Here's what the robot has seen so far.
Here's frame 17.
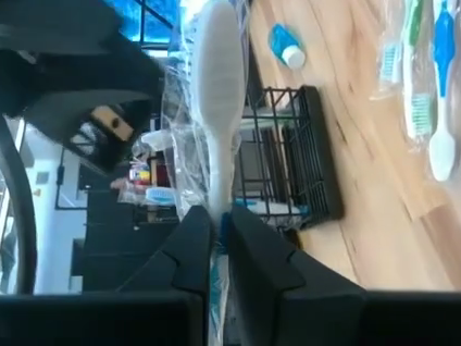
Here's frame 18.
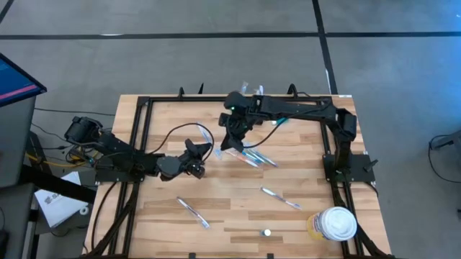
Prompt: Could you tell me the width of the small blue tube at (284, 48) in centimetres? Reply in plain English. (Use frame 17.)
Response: 3.7 cm or so.

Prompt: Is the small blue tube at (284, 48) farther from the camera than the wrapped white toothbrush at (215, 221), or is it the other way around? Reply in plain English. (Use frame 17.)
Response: The small blue tube is the more distant one.

